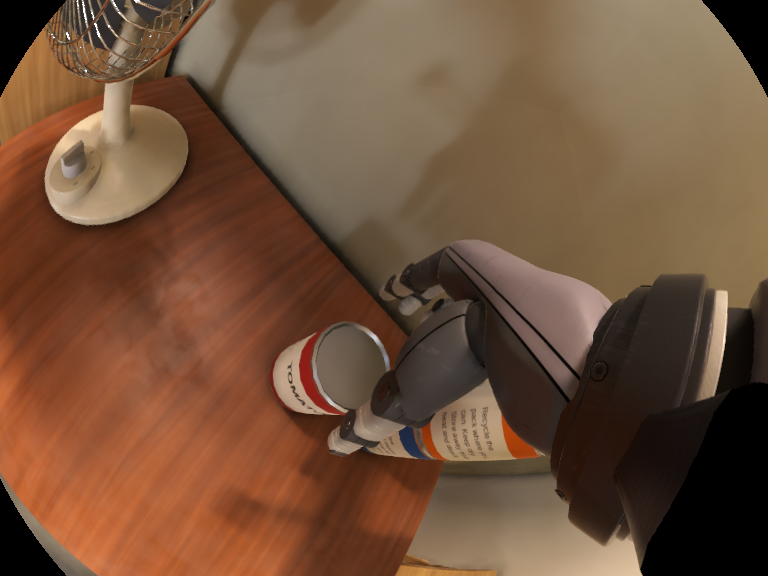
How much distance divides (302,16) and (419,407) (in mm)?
404

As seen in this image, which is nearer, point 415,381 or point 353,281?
point 415,381

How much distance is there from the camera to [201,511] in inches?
4.97

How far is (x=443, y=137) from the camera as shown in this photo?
23.1cm

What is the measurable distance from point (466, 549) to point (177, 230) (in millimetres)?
1084

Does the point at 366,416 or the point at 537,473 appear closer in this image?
the point at 366,416

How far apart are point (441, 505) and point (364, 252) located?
38.81 inches

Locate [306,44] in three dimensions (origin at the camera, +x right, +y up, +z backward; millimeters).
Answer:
(-94, 297, -205)

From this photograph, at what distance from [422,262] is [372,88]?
218 millimetres

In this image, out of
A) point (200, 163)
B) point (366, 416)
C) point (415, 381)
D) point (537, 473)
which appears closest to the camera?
point (415, 381)

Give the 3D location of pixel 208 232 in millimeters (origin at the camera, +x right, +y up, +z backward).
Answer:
(-199, 63, -241)

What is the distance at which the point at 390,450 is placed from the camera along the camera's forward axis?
230 millimetres

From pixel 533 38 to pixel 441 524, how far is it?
121.5 cm

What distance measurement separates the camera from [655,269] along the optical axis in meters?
0.189

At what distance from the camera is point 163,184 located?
0.199 m

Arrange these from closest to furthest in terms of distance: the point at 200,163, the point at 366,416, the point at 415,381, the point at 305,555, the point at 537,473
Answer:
the point at 415,381, the point at 366,416, the point at 305,555, the point at 200,163, the point at 537,473

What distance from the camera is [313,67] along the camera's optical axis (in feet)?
0.734

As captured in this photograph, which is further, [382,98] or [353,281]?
[353,281]

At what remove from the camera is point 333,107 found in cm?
25.1

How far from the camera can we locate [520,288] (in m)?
0.062

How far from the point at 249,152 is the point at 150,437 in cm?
40.0

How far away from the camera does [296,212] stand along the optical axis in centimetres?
34.2

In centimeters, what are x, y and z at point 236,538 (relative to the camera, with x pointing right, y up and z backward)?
(-13.9, -23.6, -13.1)
